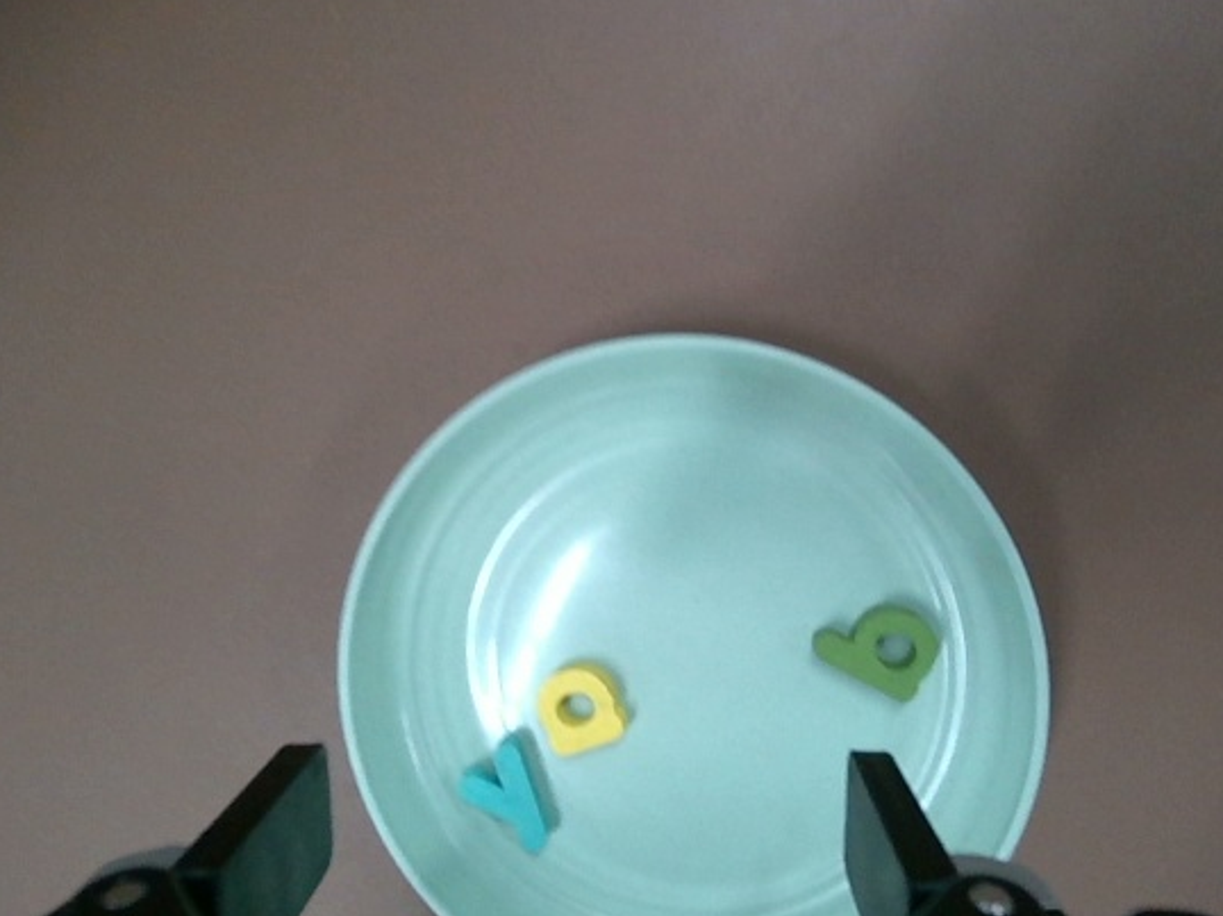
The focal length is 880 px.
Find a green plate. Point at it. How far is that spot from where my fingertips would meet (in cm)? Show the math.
Where the fingertips would meet: at (595, 771), depth ~ 16.4 cm
Green plate: at (660, 505), depth ~ 26.2 cm
Ahead = object depth - fingertip depth = 26.2 - 16.4 = 9.8 cm
Right of the fingertips ~ 1.3 cm
Down from the fingertips ~ -4.4 cm
Total distance = sqrt(ahead**2 + right**2 + down**2) = sqrt(9.8**2 + 1.3**2 + (-4.4)**2) = 10.8 cm
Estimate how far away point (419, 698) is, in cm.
27.0
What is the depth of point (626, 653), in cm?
26.7
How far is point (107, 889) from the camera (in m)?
0.107
